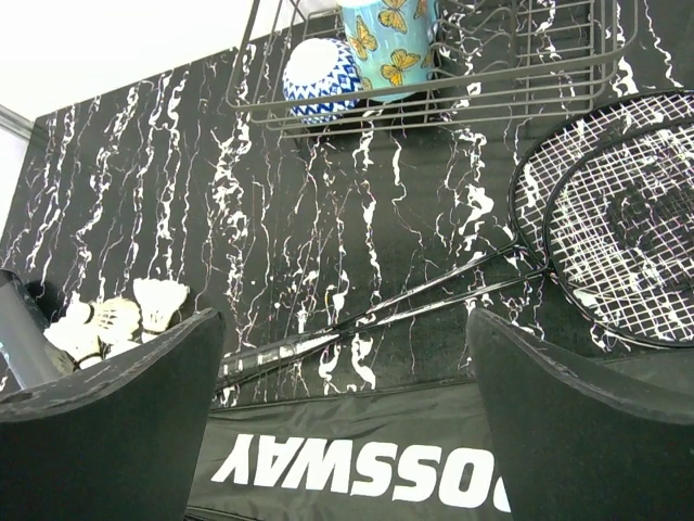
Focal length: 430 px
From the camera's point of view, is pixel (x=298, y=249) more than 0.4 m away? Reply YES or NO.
YES
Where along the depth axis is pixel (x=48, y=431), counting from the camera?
0.063 m
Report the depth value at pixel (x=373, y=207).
0.501 m
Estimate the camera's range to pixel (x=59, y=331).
0.565 m
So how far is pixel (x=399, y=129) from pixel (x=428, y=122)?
0.036 m
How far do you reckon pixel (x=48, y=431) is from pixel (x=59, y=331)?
0.614 m
